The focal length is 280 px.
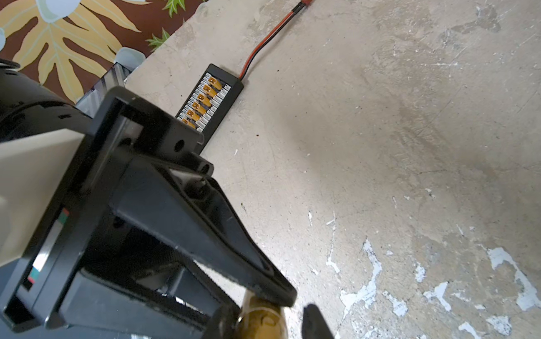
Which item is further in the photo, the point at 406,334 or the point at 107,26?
the point at 107,26

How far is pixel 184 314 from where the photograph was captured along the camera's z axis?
0.11 m

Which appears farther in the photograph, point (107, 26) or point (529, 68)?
point (107, 26)

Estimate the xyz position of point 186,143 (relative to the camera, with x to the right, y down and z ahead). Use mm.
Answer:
(-46, -14, 152)

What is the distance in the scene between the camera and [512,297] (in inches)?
9.33

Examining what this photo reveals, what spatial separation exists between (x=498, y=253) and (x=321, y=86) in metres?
0.24

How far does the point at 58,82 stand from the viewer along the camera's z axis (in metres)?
0.53

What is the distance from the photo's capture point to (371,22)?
0.36 m

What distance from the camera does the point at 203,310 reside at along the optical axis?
5.55 inches

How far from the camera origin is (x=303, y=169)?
13.39 inches

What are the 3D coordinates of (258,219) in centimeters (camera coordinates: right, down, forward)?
(-1.5, 5.7, 34.6)

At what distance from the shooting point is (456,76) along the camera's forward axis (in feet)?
0.98

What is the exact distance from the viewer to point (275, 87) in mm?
389

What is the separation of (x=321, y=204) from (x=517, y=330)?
0.18m

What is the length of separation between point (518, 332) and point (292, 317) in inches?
7.41

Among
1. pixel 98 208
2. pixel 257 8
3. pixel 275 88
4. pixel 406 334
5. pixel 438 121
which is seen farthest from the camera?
pixel 257 8

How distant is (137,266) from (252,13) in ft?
1.39

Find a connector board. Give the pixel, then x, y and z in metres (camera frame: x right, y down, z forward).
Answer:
(212, 102), at (-0.085, -0.091, 0.404)
